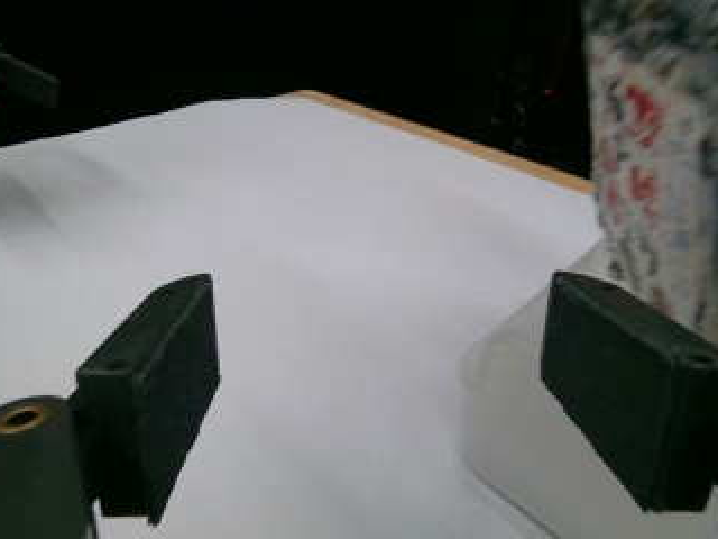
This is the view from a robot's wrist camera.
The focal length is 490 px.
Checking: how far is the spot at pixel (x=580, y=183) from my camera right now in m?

About 0.469 m.

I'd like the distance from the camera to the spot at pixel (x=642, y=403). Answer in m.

About 0.075 m.

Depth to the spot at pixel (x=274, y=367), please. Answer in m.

About 0.268 m.

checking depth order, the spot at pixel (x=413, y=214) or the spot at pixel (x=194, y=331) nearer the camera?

The spot at pixel (x=194, y=331).

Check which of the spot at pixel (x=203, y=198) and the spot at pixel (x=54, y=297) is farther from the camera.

The spot at pixel (x=203, y=198).

